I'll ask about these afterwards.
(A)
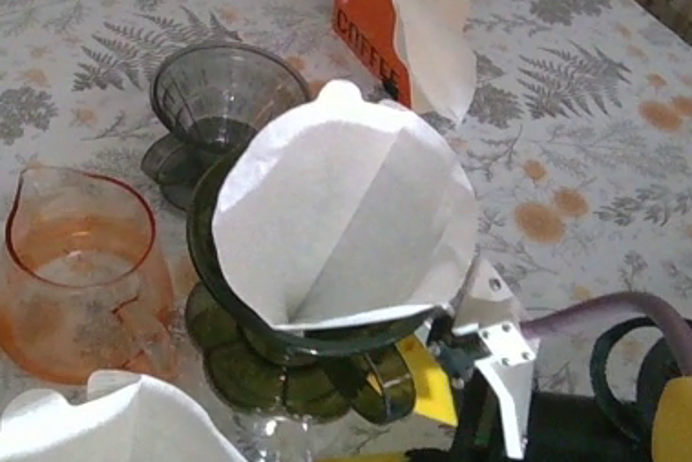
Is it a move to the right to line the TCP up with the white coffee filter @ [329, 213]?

yep

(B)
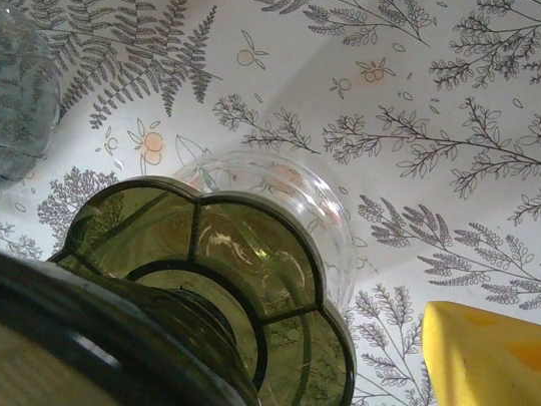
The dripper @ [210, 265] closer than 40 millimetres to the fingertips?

yep

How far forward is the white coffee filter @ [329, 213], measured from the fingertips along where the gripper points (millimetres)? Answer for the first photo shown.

Roughly 191 millimetres.

